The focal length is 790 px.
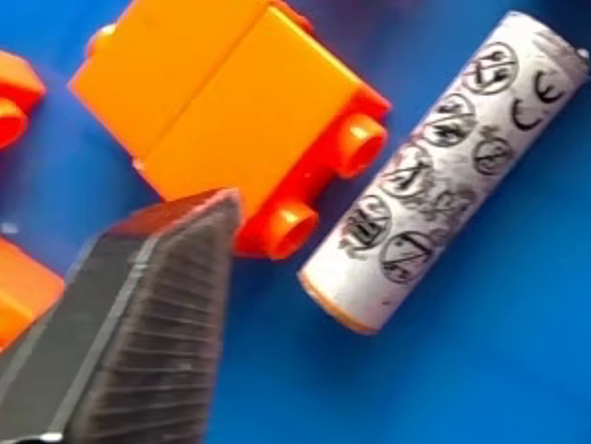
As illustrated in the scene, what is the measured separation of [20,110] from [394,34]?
69 mm

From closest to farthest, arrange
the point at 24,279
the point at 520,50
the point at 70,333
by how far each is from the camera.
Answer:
the point at 70,333 → the point at 520,50 → the point at 24,279

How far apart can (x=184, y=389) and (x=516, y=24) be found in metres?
0.059

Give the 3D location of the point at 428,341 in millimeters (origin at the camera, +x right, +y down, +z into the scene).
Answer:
(19, 17, 111)

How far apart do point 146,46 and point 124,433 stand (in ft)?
0.208

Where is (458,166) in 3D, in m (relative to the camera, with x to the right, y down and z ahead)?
(0.021, -0.007, 0.098)

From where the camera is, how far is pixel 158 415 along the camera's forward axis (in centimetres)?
7.3

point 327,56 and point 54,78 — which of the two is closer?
point 327,56

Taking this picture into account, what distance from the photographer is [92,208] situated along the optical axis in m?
0.139

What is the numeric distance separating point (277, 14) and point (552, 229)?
4.8 cm

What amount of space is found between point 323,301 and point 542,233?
0.104 feet

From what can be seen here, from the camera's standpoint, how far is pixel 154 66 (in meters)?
0.114

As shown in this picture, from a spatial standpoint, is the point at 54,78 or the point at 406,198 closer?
the point at 406,198

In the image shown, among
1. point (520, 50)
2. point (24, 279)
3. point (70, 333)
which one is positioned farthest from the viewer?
point (24, 279)

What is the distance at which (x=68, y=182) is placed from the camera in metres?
0.142

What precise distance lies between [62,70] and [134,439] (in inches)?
3.61

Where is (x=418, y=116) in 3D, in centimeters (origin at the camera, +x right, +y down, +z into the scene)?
(1.8, -1.6, 11.4)

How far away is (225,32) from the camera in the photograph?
109mm

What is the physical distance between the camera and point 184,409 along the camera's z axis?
0.079 meters

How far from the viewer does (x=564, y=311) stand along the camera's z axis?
10.4 cm

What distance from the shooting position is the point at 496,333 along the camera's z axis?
0.353 ft

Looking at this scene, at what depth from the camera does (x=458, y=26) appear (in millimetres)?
112
